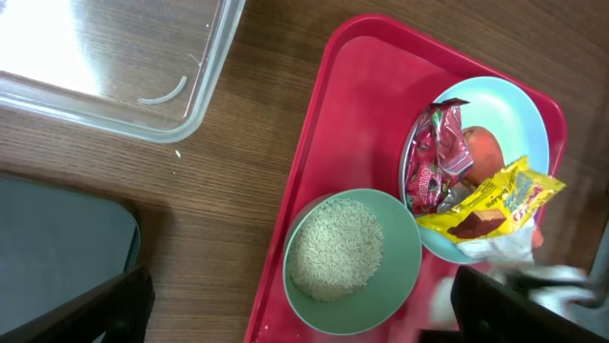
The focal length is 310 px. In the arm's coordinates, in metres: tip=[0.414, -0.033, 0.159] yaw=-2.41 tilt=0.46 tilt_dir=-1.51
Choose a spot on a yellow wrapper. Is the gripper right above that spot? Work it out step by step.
Yellow wrapper: at (512, 193)
Spot straight below the gripper: (243, 192)
Offset right in the image ≈ 0.204 m
Offset up in the image ≈ 0.003 m
Image right, in the arm's axes = (cos(yaw), sin(yaw)) = (cos(-2.41), sin(-2.41)) = (-0.744, -0.668)
Image up, in the arm's axes = (-sin(yaw), cos(yaw)) = (0.668, -0.744)
Move = offset right × image right + offset up × image up = 0.204 × (-0.744, -0.668) + 0.003 × (0.668, -0.744) = (-0.150, -0.139) m
Goal = tip + move = (0.414, -0.033) + (-0.150, -0.139) = (0.264, -0.172) m
Length of the move = √((-0.150)² + (-0.139)²) = 0.205 m
Lined up (within 0.02 m)? 0.205 ≥ 0.02, so no
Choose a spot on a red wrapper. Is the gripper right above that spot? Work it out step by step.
Red wrapper: at (441, 161)
Spot straight below the gripper: (243, 192)
Offset right in the image ≈ 0.166 m
Offset up in the image ≈ 0.027 m
Image right, in the arm's axes = (cos(yaw), sin(yaw)) = (cos(-2.41), sin(-2.41)) = (-0.744, -0.668)
Image up, in the arm's axes = (-sin(yaw), cos(yaw)) = (0.668, -0.744)
Move = offset right × image right + offset up × image up = 0.166 × (-0.744, -0.668) + 0.027 × (0.668, -0.744) = (-0.105, -0.131) m
Goal = tip + move = (0.414, -0.033) + (-0.105, -0.131) = (0.309, -0.164) m
Length of the move = √((-0.105)² + (-0.131)²) = 0.168 m
Lined up (within 0.02 m)? 0.168 ≥ 0.02, so no
